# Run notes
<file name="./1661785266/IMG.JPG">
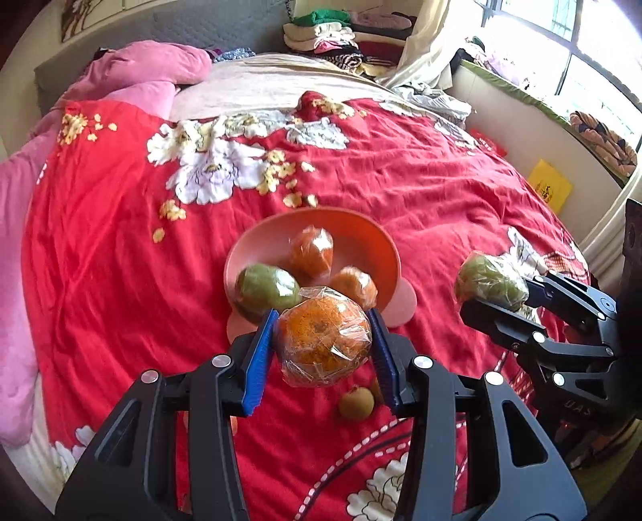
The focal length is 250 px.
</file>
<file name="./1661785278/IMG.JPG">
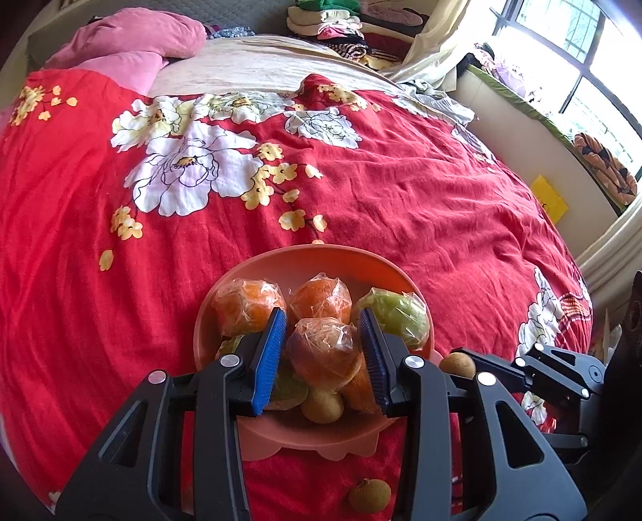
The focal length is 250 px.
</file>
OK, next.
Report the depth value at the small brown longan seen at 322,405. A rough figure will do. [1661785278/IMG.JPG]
about 12 centimetres
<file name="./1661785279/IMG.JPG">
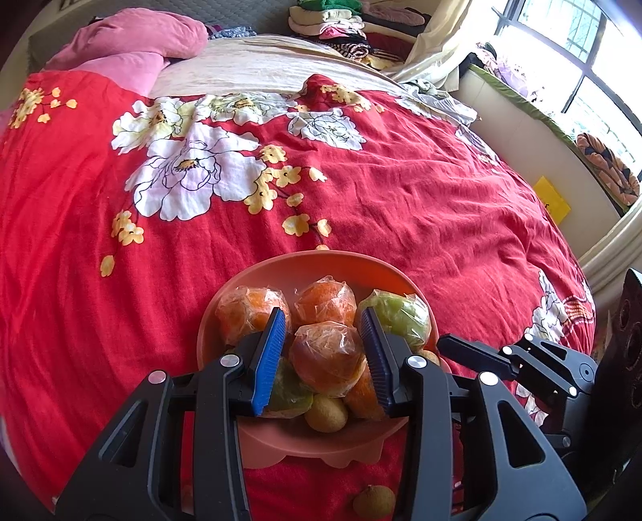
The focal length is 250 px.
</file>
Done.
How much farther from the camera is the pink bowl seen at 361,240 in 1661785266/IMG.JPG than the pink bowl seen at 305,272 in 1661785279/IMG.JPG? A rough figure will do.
7 centimetres
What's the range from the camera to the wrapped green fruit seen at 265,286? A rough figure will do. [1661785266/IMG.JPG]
about 18 centimetres
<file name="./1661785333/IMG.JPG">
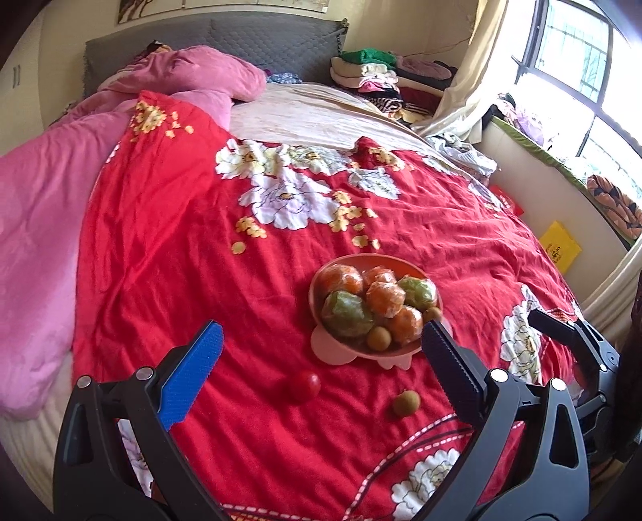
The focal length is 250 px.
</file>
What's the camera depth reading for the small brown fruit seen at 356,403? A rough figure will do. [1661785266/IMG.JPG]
about 15 centimetres
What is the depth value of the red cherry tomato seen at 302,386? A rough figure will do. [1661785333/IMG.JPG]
about 19 centimetres
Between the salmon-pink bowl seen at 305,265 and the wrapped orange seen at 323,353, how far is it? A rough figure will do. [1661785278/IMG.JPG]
about 8 centimetres
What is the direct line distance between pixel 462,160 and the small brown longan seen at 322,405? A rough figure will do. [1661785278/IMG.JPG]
about 41 centimetres
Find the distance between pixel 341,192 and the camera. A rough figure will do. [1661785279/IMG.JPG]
about 22 centimetres
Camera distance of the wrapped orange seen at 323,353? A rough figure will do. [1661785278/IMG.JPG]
about 11 centimetres
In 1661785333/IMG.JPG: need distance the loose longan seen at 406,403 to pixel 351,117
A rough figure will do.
about 95 centimetres
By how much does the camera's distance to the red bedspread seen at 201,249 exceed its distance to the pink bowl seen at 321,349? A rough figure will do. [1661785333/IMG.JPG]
about 5 centimetres
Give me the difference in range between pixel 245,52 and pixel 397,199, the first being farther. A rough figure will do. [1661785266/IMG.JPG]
about 94 centimetres
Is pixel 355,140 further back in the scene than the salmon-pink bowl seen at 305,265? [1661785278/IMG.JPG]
yes
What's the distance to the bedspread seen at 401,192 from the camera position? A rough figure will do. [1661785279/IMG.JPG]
about 24 centimetres
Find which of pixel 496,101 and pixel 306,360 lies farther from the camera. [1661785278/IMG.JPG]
pixel 496,101
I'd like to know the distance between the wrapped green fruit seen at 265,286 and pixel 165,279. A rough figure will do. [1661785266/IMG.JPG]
about 10 centimetres
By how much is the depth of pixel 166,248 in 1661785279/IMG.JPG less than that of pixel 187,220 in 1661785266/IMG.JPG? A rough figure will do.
8 centimetres
